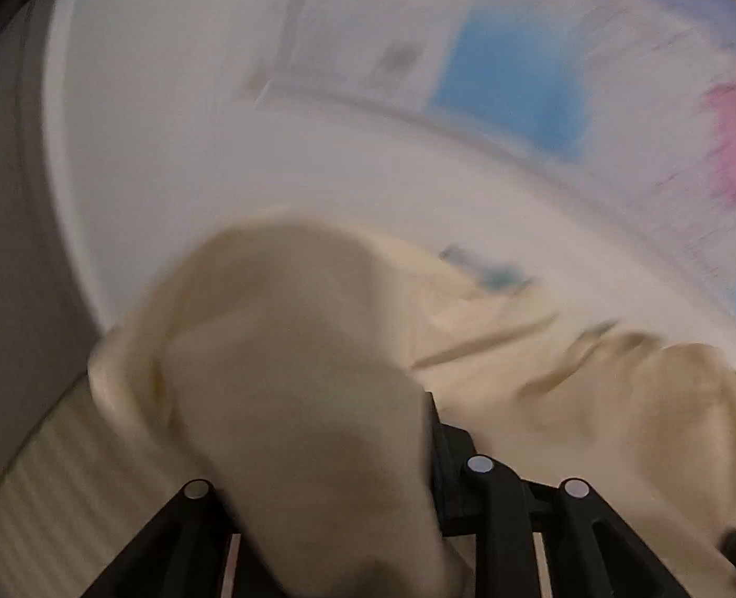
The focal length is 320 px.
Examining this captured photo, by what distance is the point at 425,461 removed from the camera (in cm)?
7.1

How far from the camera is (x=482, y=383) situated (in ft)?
0.59

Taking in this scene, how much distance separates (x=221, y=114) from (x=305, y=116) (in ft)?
0.37

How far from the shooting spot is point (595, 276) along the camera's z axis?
0.661 feet

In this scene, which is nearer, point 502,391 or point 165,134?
point 502,391

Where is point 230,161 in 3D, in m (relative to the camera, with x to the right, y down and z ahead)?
(-0.148, -0.148, 0.299)

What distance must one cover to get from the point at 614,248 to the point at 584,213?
37mm

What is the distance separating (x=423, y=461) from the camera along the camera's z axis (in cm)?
7.0

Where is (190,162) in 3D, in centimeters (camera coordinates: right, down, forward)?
(-21.9, -17.0, 32.4)

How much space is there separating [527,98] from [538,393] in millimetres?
200

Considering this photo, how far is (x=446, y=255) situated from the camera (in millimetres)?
254

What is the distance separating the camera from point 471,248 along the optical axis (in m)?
0.24

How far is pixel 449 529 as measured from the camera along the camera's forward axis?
5.7 centimetres

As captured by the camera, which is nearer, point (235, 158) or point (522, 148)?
point (522, 148)

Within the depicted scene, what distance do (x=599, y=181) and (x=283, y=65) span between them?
0.870 feet

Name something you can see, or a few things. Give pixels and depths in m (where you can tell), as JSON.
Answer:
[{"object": "colourful poster", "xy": [514, 79], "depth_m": 0.158}, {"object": "large cream garment", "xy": [619, 409]}]

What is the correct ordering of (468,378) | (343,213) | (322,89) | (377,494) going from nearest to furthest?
(377,494), (468,378), (322,89), (343,213)

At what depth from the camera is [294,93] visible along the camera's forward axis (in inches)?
9.03
